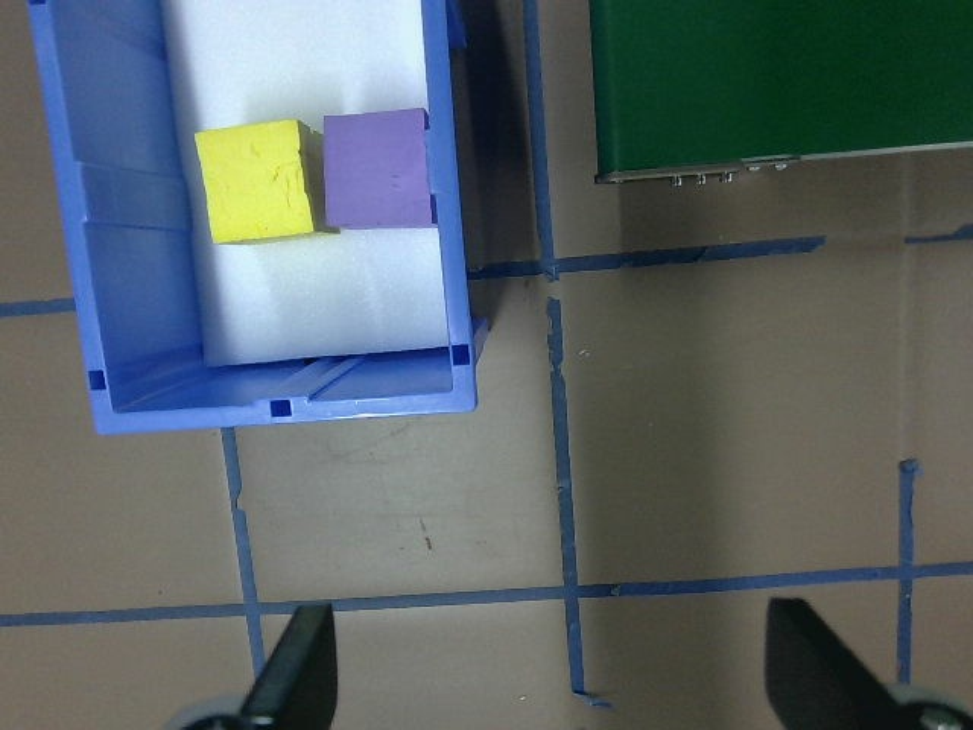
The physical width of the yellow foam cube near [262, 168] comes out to 6.4 centimeters.
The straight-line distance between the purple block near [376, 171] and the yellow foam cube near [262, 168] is 6.4 centimeters.
